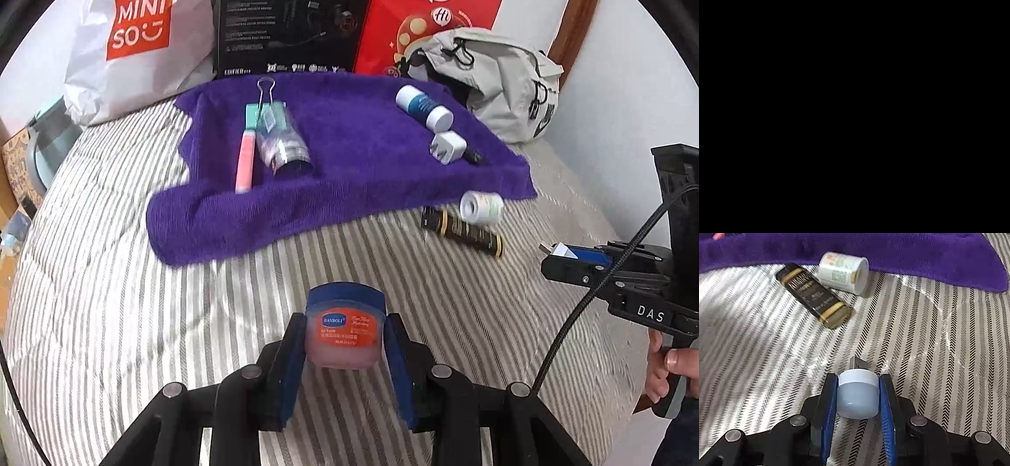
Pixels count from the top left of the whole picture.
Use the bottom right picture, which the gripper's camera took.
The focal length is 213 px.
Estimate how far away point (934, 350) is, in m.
0.139
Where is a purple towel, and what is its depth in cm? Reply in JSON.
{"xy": [819, 242], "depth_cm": 16.8}
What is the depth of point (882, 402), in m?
0.102
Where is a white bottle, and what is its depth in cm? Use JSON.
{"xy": [843, 272], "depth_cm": 15.0}
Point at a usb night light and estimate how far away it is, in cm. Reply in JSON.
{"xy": [857, 396], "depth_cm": 10.4}
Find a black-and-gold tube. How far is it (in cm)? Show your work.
Pixel: (816, 296)
Endpoints: (803, 306), (822, 286)
Size in the image = √((822 - 803)² + (306 - 286)²) = 28 px
Real size ≈ 2.1 cm
Distance = focal length × real size / size in the image = 213 × 2.1 / 28 = 16.0 cm
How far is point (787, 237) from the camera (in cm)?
16.8
